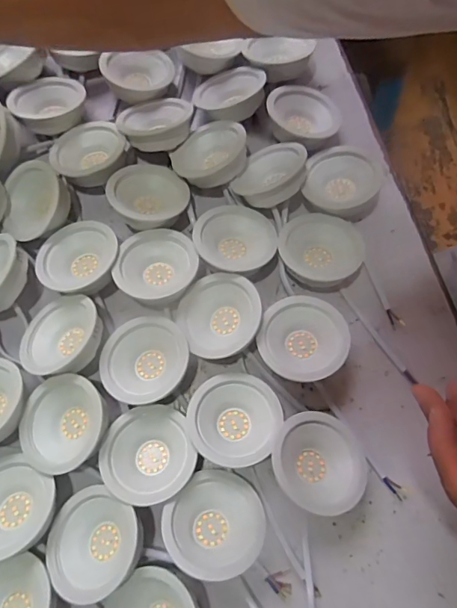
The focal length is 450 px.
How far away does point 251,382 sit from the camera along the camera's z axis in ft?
1.183

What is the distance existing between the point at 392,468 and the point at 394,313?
0.126 m

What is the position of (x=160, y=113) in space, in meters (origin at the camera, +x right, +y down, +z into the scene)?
(-0.067, -0.186, 0.435)

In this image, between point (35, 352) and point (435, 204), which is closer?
point (35, 352)

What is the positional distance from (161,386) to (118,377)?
0.134 feet

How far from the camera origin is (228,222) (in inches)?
15.57

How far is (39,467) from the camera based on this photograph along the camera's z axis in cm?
33.8

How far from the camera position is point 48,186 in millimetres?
410

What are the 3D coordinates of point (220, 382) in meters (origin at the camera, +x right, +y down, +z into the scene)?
(-0.007, 0.063, 0.360)

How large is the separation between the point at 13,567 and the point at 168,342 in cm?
19.5

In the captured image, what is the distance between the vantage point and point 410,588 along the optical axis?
337 mm

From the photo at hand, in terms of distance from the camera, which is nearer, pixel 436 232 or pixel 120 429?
pixel 120 429

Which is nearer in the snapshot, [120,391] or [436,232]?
[120,391]

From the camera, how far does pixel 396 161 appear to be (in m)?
1.265

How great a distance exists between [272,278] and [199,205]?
0.101 m

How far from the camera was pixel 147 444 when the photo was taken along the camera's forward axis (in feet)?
1.186

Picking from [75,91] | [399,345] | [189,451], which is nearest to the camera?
[189,451]

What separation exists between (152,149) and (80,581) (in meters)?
0.349

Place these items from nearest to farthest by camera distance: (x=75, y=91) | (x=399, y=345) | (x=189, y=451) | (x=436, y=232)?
(x=189, y=451) → (x=399, y=345) → (x=75, y=91) → (x=436, y=232)

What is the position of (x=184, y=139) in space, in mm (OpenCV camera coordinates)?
(-41, -154, 416)

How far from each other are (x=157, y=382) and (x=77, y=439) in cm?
7.6

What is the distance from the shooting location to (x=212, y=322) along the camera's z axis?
0.382 m

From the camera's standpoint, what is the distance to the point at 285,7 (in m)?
0.258
